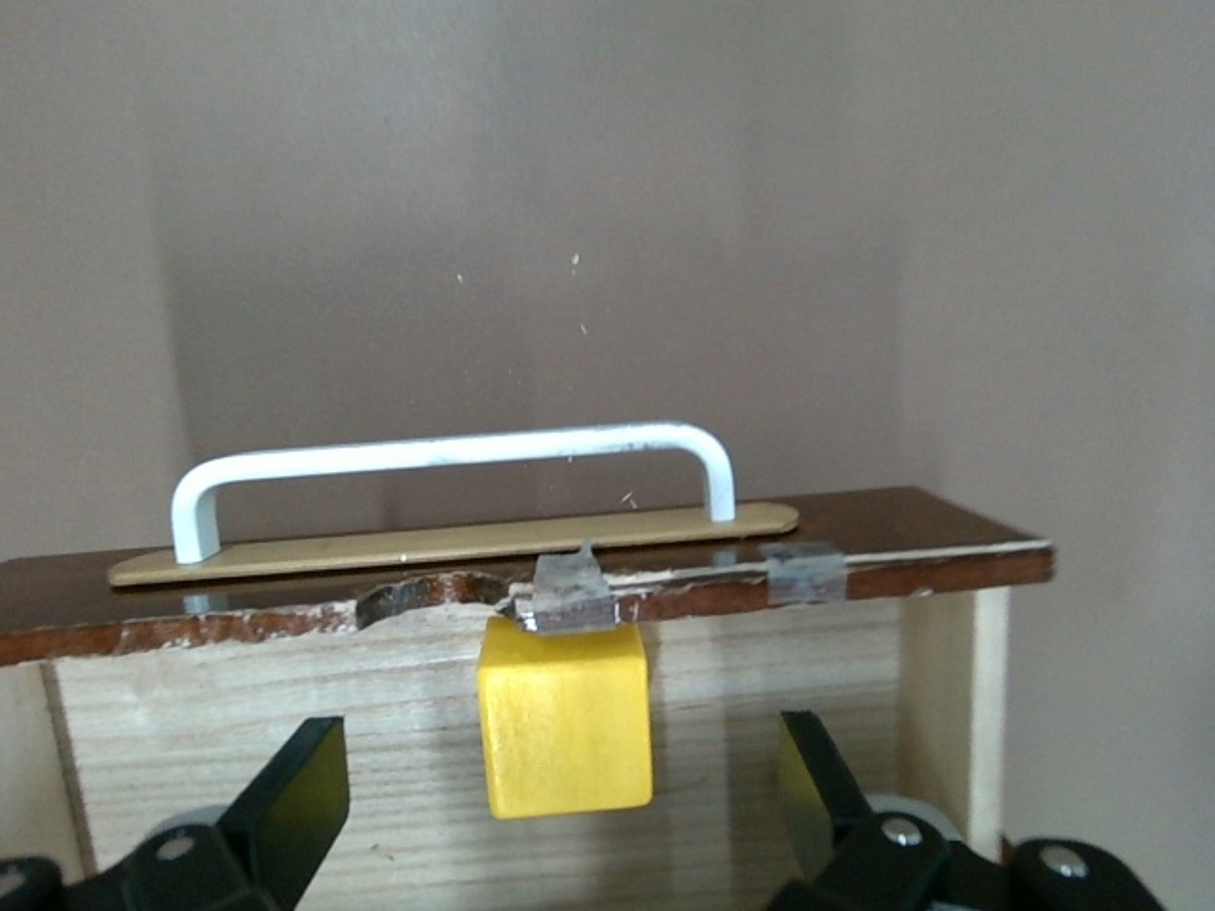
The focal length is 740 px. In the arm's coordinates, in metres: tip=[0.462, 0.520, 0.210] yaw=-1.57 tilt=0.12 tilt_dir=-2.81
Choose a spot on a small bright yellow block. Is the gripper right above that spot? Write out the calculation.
Small bright yellow block: at (562, 697)
Where the gripper would land: (566, 637)
Error right in the picture ~ -0.001 m
Error up in the picture ~ -0.015 m
Picture right, in the arm's axes = (cos(yaw), sin(yaw)) = (cos(-1.57), sin(-1.57)) = (0.001, -1.000)
Picture up, in the arm's axes = (-sin(yaw), cos(yaw)) = (1.000, 0.001)
Move = error right * picture right + error up * picture up = -0.001 * (0.001, -1.000) + (-0.015) * (1.000, 0.001) = (-0.015, 0.001) m
Target = tip + move = (0.462, 0.520) + (-0.015, 0.001) = (0.447, 0.521) m
Length of the move = sqrt((-0.015)**2 + 0.001**2) = 0.015 m
Lined up (within 0.02 m)? 0.015 < 0.02, so yes
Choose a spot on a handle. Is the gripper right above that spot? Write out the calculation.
Handle: at (196, 530)
Where the gripper would land: (566, 637)
Error right in the picture ~ -0.107 m
Error up in the picture ~ 0.028 m
Picture right, in the arm's axes = (cos(yaw), sin(yaw)) = (cos(-1.57), sin(-1.57)) = (0.001, -1.000)
Picture up, in the arm's axes = (-sin(yaw), cos(yaw)) = (1.000, 0.001)
Move = error right * picture right + error up * picture up = -0.107 * (0.001, -1.000) + 0.028 * (1.000, 0.001) = (0.028, 0.107) m
Target = tip + move = (0.462, 0.520) + (0.028, 0.107) = (0.490, 0.627) m
Length of the move = sqrt(0.028**2 + 0.107**2) = 0.111 m
Lined up (within 0.02 m)? 0.111 >= 0.02, so no
